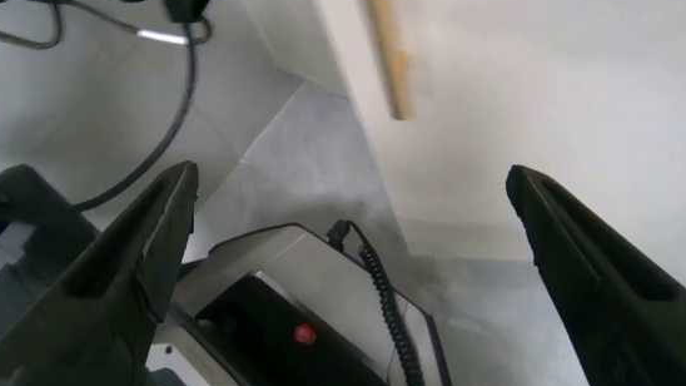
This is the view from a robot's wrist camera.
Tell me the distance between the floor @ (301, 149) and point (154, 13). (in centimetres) 41.9 centimetres
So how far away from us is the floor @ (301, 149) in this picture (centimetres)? 95.0 centimetres
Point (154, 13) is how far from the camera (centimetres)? 64.0 centimetres
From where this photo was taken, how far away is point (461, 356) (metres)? 0.708 metres
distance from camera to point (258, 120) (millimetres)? 933 millimetres
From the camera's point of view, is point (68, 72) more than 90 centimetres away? No
